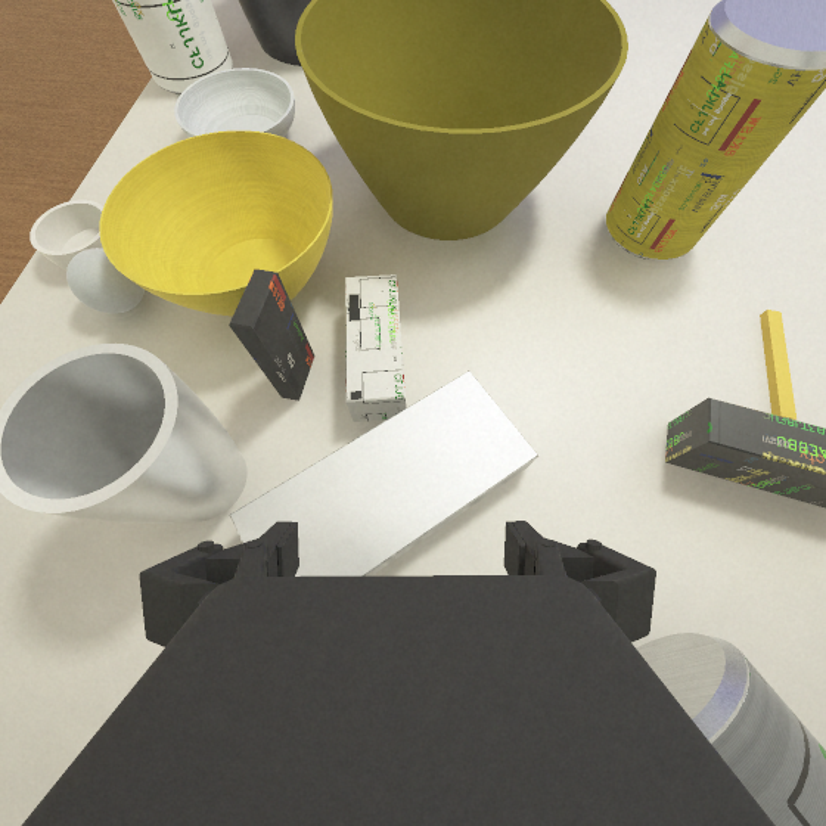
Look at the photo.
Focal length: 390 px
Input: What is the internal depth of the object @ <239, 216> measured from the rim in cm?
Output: 5.7 cm
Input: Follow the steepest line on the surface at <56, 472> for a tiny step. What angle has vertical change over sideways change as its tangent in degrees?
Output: 87°
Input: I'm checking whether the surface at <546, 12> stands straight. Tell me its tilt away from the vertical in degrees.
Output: 16°
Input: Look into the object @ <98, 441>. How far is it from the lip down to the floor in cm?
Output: 8.4 cm
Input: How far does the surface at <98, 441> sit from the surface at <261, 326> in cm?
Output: 9.1 cm
